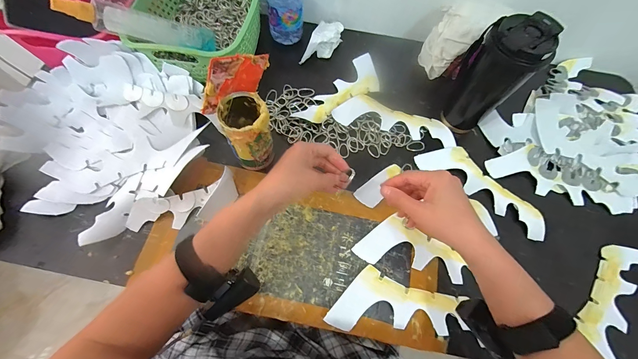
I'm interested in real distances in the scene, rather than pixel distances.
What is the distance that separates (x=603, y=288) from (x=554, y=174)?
18.8 centimetres

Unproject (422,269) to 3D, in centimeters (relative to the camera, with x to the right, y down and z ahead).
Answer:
(15.5, 13.4, 41.3)

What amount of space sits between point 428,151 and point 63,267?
23.66 inches

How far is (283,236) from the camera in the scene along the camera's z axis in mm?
423

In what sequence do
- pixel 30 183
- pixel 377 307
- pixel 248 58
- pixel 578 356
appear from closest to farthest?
1. pixel 578 356
2. pixel 248 58
3. pixel 377 307
4. pixel 30 183

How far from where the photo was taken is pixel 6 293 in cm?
100.6

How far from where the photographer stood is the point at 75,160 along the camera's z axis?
44.3 cm

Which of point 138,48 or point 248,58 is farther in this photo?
point 138,48

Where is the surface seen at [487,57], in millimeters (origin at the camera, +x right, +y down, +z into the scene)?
(243, -176, 397)

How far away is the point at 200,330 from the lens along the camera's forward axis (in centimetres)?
45.2

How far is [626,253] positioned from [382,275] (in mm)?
393

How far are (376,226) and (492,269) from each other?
0.181 m

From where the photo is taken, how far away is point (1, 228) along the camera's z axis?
413 millimetres

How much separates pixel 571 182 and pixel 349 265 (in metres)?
0.418

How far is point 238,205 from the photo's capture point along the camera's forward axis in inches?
12.12

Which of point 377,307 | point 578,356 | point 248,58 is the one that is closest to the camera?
point 578,356

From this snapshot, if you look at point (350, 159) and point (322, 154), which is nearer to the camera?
point (322, 154)

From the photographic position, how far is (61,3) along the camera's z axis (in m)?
0.356

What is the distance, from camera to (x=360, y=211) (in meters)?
0.445

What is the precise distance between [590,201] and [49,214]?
88.8 centimetres

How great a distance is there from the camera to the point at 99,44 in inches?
16.55

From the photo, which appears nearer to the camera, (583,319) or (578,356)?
(578,356)

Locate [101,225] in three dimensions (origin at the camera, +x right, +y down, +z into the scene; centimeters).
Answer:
(-32.0, 6.7, 40.5)
